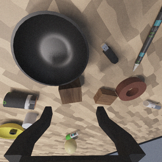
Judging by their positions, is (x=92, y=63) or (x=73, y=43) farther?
(x=92, y=63)

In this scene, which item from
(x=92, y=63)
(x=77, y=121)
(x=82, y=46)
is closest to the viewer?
(x=82, y=46)

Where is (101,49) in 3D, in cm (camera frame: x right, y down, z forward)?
(3.8, -6.0, 16.6)

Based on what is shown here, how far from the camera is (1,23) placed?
4.50 inches

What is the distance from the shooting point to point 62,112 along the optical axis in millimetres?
271

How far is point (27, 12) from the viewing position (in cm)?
11.3

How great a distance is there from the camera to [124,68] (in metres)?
0.205

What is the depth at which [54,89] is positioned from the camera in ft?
0.673

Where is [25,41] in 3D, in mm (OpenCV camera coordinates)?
(-82, -58, 121)

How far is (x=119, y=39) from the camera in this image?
0.528ft

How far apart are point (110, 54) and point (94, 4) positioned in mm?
79

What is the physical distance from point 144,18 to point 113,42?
0.055 metres

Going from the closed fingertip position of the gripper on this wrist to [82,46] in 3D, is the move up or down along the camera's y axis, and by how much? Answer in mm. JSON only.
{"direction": "up", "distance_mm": 101}

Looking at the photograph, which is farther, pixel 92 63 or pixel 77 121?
pixel 77 121

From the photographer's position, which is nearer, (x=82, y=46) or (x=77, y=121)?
(x=82, y=46)

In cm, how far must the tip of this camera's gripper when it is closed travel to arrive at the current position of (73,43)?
11.0

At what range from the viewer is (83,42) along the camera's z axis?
4.94 inches

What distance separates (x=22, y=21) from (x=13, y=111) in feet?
0.805

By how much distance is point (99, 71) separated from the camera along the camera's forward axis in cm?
19.7

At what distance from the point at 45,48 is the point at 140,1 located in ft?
0.520

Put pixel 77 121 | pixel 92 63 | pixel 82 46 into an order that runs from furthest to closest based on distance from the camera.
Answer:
pixel 77 121, pixel 92 63, pixel 82 46

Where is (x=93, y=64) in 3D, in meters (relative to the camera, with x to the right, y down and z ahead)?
(0.026, -0.035, 0.182)

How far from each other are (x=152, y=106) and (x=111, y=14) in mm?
307

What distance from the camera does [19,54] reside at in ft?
0.396

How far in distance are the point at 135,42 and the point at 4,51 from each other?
0.774 ft

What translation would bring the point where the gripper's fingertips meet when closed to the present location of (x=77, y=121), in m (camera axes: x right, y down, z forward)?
(-0.003, 0.101, 0.179)
